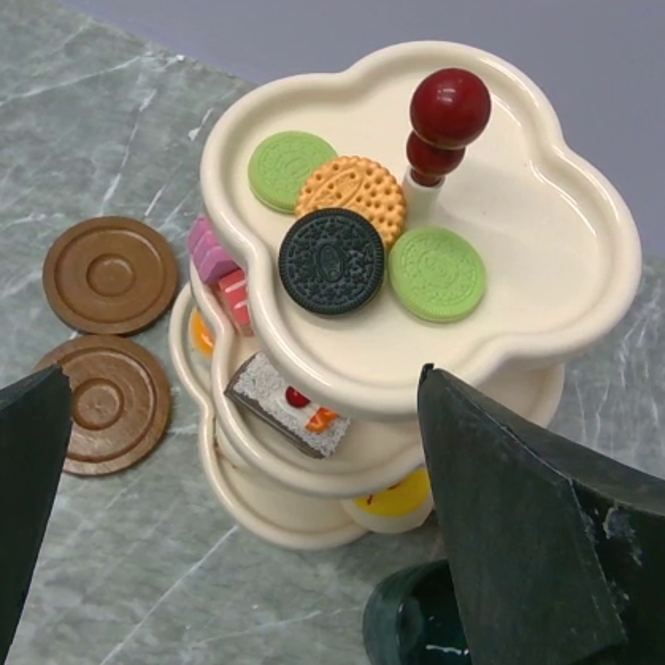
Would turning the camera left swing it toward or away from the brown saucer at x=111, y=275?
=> toward
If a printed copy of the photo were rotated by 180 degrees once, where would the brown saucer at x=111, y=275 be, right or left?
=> right
